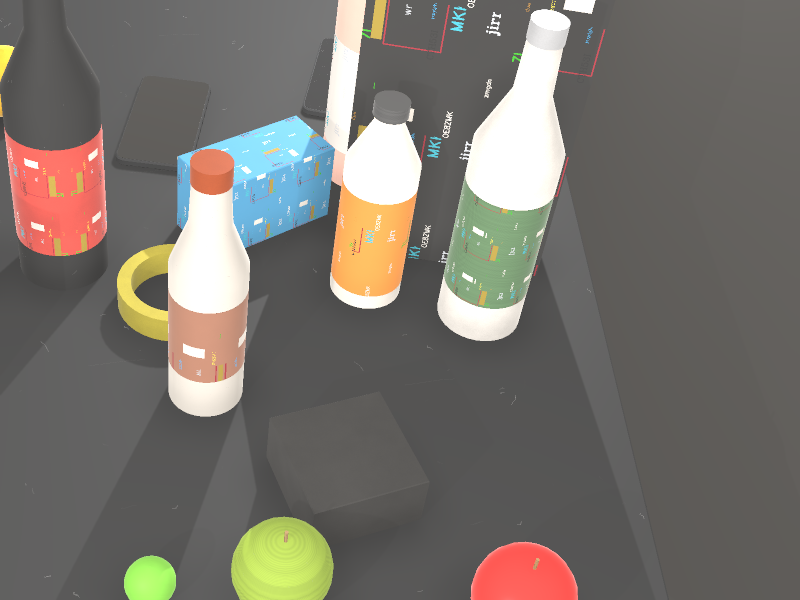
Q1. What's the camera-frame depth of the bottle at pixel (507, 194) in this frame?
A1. 922 mm

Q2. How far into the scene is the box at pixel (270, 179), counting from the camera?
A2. 1045 mm

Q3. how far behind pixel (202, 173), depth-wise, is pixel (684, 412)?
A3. 658 mm

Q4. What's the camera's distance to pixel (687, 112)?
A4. 1502 mm

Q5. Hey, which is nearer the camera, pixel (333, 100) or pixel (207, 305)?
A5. Pixel (207, 305)

